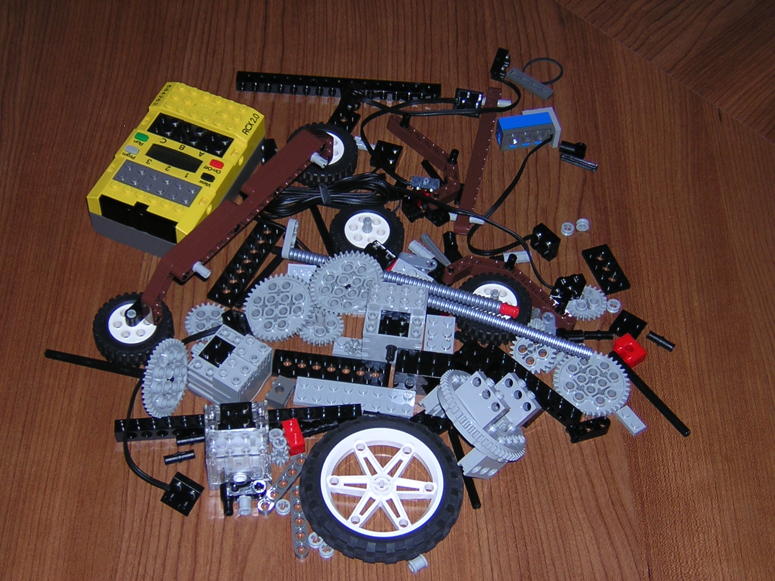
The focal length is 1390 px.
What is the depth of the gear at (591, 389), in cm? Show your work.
Endpoints: (552, 384), (630, 384)
Actual span ≈ 4.2 cm
Span in pixels = 630 - 552 = 78 px
Distance from the camera = focal length · actual span / span in pixels = 1390 · 4.2 / 78 = 74.8 cm
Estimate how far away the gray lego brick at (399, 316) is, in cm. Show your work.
Endpoints: (384, 281), (384, 361)
Actual span ≈ 4.3 cm
Span in pixels = 361 - 281 = 80 px
Distance from the camera = focal length · actual span / span in pixels = 1390 · 4.3 / 80 = 74.7 cm
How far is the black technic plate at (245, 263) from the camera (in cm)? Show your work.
Endpoints: (274, 222), (218, 302)
Actual span ≈ 5.6 cm
Span in pixels = √((274 - 218)² + (302 - 222)²) = 98 px
Distance from the camera = focal length · actual span / span in pixels = 1390 · 5.6 / 98 = 79.4 cm
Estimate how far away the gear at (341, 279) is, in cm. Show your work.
Endpoints: (310, 280), (381, 280)
Actual span ≈ 3.9 cm
Span in pixels = 381 - 310 = 71 px
Distance from the camera = focal length · actual span / span in pixels = 1390 · 3.9 / 71 = 76.4 cm
